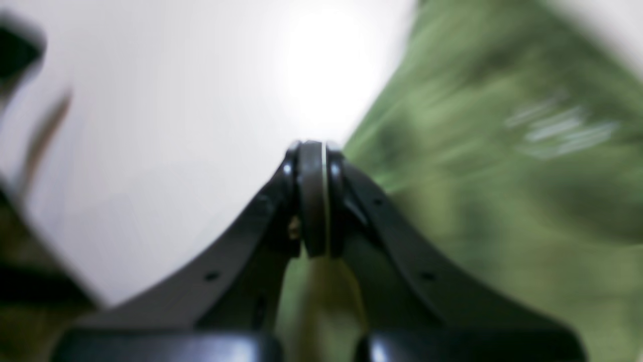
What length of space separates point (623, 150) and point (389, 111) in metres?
0.134

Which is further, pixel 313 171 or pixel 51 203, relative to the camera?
pixel 51 203

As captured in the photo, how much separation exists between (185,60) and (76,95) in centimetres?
8.3

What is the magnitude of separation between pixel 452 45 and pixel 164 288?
0.206 meters

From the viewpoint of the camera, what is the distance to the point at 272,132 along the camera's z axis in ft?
0.568

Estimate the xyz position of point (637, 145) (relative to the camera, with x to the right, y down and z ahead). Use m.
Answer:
(0.179, -0.021, 0.153)

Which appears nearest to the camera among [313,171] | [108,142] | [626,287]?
[313,171]

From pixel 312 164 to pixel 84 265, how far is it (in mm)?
176

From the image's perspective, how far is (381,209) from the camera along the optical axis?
0.267ft

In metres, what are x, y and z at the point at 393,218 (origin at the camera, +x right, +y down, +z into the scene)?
(0.020, 0.010, 0.077)

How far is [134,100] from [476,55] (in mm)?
231

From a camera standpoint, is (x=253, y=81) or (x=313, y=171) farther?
(x=253, y=81)

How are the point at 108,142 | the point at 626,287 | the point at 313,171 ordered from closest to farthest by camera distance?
the point at 313,171, the point at 626,287, the point at 108,142

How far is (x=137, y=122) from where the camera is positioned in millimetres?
184

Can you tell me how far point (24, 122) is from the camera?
193 millimetres

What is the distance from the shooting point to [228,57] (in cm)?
18.4

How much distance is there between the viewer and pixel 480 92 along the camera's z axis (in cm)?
17.8

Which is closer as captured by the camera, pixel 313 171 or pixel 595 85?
pixel 313 171

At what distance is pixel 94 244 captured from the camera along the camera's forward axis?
17.3 centimetres

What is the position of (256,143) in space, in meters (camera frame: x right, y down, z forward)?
(-0.041, -0.024, 0.173)

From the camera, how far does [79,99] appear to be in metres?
0.191

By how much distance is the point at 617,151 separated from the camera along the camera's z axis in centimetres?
15.5

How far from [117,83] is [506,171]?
0.856ft
